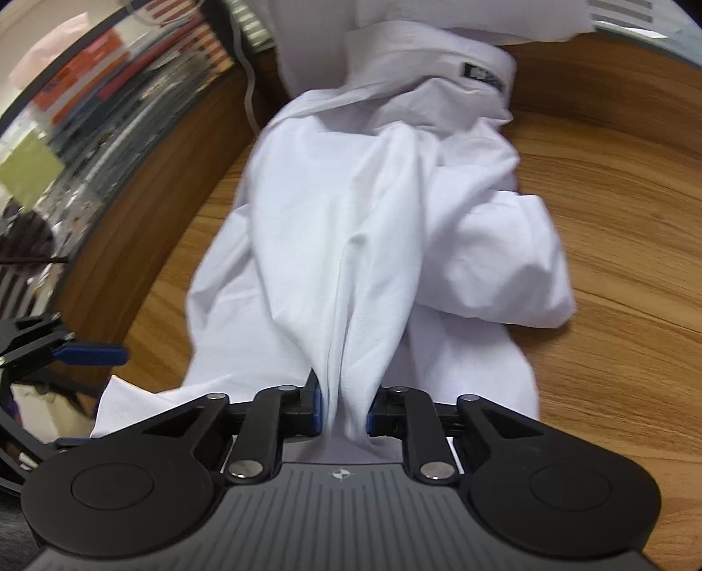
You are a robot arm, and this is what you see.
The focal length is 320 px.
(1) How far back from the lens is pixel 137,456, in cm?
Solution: 5.0 cm
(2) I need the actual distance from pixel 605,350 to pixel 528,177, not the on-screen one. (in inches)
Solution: 7.6 in
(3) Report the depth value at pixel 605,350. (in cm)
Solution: 18.6 cm
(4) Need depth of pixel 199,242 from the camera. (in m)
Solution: 0.416 m
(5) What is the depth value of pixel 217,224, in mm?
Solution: 421 mm
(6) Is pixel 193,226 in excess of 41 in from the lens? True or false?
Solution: False
